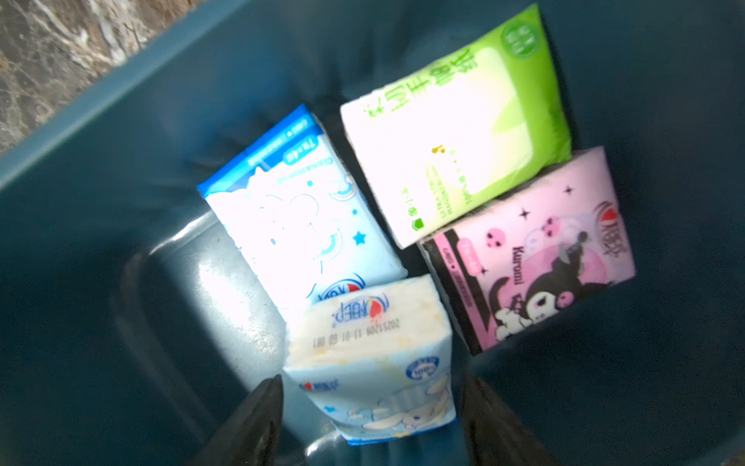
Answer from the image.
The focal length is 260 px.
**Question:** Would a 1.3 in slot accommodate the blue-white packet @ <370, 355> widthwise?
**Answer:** no

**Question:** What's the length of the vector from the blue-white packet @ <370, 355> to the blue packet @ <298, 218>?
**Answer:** 2.1 in

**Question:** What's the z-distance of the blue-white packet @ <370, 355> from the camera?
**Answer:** 3.2 in

